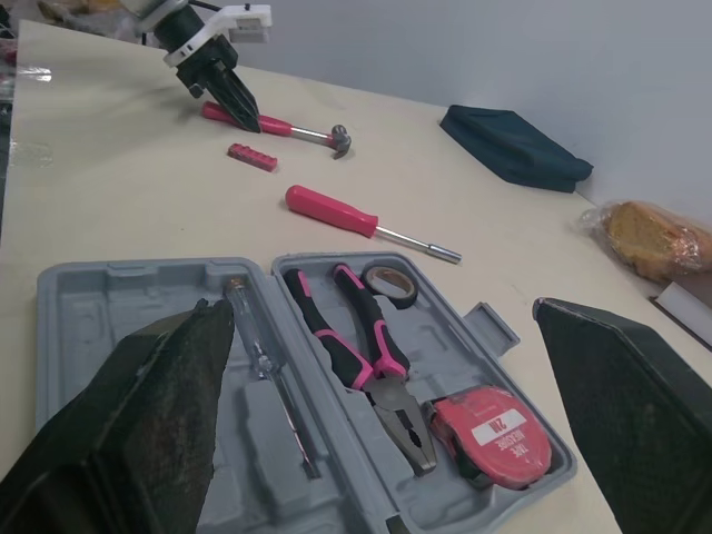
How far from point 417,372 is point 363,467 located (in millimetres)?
80

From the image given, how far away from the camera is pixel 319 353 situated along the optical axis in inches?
9.75

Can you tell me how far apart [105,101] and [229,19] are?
151mm

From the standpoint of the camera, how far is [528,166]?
65.6 centimetres

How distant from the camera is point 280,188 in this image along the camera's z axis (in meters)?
0.418

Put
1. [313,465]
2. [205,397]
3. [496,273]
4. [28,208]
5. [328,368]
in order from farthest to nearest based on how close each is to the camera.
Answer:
1. [496,273]
2. [28,208]
3. [328,368]
4. [313,465]
5. [205,397]

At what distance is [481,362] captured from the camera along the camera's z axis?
284 mm

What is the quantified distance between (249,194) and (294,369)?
8.29 inches

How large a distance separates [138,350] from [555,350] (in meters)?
0.079

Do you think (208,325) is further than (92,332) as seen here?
No

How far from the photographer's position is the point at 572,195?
72.5 cm

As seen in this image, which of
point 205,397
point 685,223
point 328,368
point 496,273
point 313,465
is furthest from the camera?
point 685,223

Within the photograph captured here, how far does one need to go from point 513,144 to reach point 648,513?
0.665m

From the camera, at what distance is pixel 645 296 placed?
50.2 centimetres

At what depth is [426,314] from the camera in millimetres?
319

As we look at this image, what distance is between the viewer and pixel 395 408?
0.771 ft

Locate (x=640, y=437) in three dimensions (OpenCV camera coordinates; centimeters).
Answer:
(4.3, 2.5, 6.5)

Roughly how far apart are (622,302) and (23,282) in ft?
1.725

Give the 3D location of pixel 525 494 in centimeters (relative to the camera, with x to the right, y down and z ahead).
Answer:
(8.3, 10.9, 21.3)

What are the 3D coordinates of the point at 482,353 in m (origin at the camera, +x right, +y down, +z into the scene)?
(0.083, 0.054, 0.289)

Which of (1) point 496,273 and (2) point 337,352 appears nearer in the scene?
(2) point 337,352

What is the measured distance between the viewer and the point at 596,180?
717 millimetres
